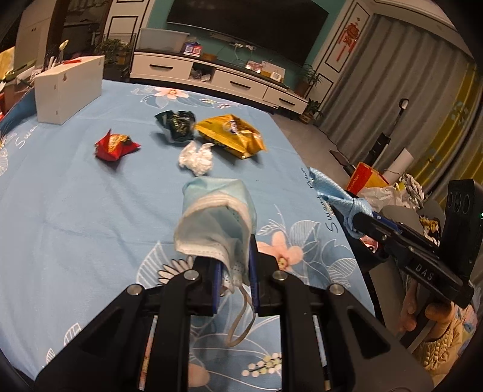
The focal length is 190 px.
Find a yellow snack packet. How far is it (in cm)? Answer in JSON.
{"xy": [227, 131], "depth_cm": 32.0}
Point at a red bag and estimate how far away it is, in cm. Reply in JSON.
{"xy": [111, 147], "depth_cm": 22.3}
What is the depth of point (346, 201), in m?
0.161
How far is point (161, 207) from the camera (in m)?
0.229
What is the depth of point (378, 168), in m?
1.675
